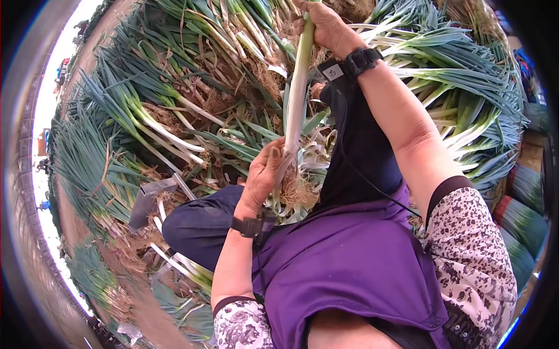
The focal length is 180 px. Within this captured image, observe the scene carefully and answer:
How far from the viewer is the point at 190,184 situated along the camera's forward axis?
87.0 cm

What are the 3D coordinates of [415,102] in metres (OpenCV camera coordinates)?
(0.199, -0.115, 0.194)

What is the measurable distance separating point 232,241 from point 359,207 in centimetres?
24.6

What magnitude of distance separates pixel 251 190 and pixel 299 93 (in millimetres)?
191

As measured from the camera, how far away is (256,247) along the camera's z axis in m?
0.382

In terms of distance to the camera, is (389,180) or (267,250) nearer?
(389,180)

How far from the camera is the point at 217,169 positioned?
0.798 m

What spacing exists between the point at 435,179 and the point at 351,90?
0.194 metres

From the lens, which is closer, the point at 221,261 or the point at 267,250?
the point at 221,261

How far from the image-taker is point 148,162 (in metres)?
0.783

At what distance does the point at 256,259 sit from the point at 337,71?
407 mm

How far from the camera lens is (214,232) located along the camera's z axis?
399mm

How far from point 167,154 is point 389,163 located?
999 mm

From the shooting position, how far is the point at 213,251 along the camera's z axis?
0.378m

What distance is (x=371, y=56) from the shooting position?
0.196 m

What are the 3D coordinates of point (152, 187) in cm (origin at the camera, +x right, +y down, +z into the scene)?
(-47.0, 3.1, 51.6)

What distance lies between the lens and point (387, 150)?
28.5cm

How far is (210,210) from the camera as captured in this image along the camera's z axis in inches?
17.77

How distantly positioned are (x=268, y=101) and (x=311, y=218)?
1.686 ft

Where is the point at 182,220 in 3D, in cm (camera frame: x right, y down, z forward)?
(-25.1, 10.3, 38.6)
